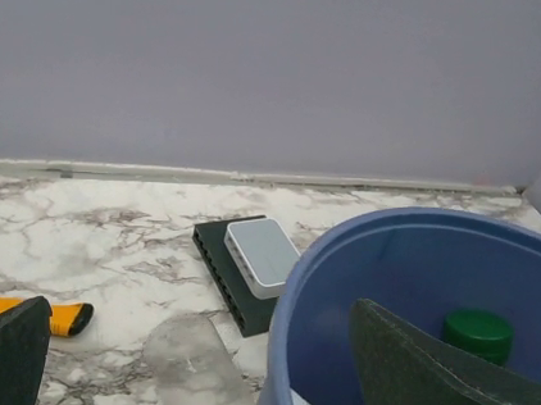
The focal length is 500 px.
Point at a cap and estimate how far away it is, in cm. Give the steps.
Position in the image: (478, 331)
Endpoints: (447, 318), (510, 345)
Size in pixels = √((510 - 447)² + (345 - 318)²) = 69 px
Actual size ≈ 4.1 cm
Distance = focal length · actual size / size in pixels = 500 · 4.1 / 69 = 29.7 cm
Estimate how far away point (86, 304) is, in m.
0.51
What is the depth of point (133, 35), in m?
0.61
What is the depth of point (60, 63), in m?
0.62
